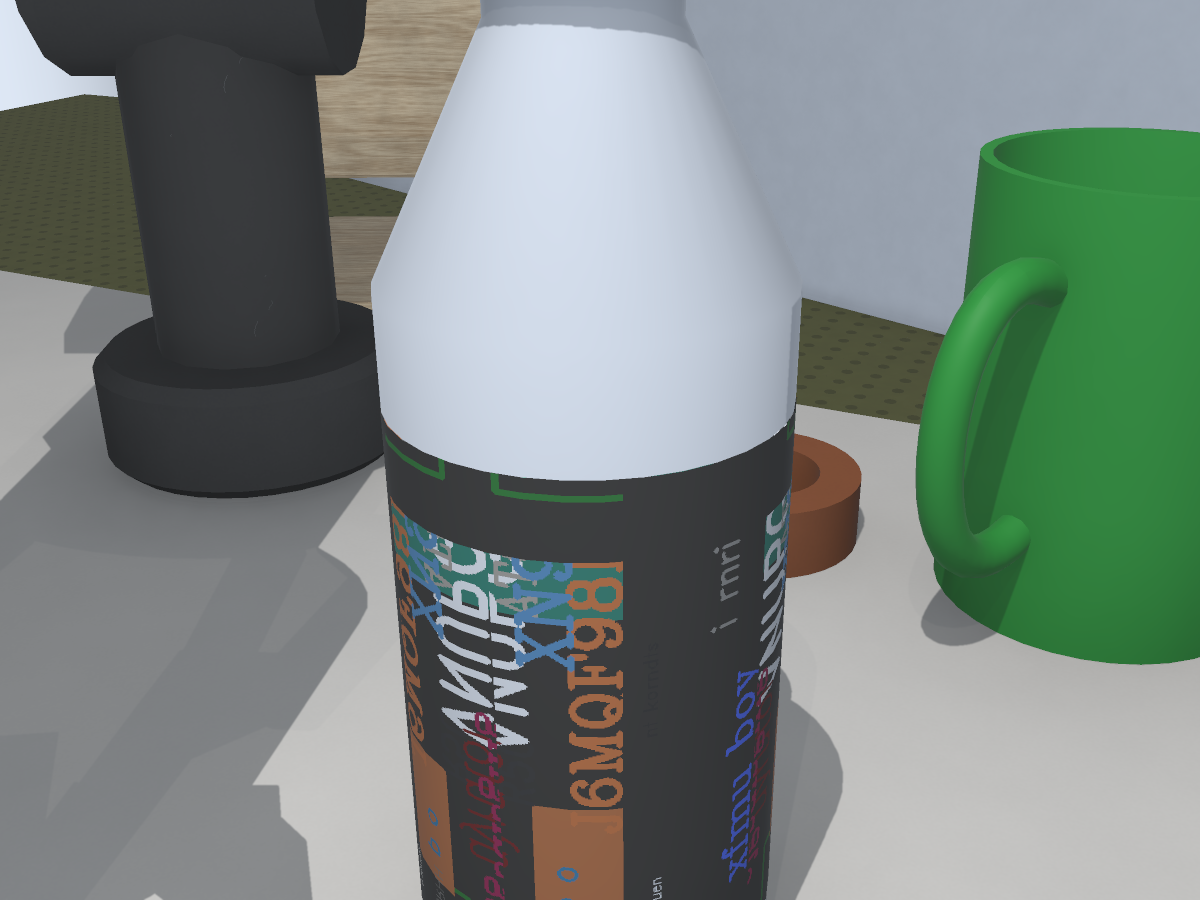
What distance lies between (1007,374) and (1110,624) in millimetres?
63

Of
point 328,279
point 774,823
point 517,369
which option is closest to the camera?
point 517,369

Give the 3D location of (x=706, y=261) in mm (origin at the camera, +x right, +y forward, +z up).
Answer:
(13, 156, 23)

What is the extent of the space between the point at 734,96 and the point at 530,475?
9.731 ft

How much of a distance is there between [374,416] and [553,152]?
25.4 centimetres

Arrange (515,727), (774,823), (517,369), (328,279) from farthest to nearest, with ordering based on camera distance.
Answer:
(328,279)
(774,823)
(515,727)
(517,369)

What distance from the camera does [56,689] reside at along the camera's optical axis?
0.297 metres

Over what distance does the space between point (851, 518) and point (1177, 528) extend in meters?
0.085

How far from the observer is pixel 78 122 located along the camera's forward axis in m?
5.151

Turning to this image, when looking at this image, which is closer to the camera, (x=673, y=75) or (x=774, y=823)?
(x=673, y=75)

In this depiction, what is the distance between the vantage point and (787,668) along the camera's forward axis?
0.991ft

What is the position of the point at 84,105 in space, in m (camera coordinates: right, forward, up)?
(-2.197, 5.512, 1.468)

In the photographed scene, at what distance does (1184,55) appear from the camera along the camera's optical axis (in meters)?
2.264

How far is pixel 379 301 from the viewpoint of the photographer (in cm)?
16.8

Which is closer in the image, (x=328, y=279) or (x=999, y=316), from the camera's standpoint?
(x=999, y=316)

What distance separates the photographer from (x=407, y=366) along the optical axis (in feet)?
0.539

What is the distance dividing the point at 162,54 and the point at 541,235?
0.239 metres

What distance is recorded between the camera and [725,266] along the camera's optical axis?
0.158 m

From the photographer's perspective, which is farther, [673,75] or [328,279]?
[328,279]

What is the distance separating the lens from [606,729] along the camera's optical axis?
175mm

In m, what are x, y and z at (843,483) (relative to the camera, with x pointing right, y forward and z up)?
(0.065, 0.348, -0.009)

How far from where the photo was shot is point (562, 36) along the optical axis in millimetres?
153

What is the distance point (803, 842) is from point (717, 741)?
0.078 meters
